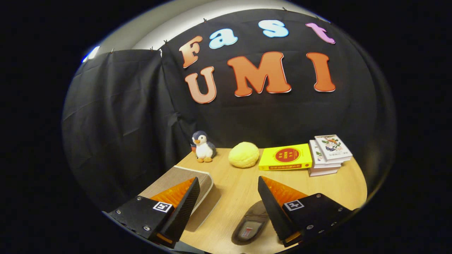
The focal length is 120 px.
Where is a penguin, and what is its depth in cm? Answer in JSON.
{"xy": [206, 151], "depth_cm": 73.2}
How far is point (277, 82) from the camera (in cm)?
61.9
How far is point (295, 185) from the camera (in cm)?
40.1
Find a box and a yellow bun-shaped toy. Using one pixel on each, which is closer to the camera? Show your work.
Box: pixel (289, 157), depth ≈ 52.7 cm
Yellow bun-shaped toy: pixel (244, 153), depth ≈ 59.3 cm
Depths: 52.7 < 59.3
Closer to the camera: box
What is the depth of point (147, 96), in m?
0.860
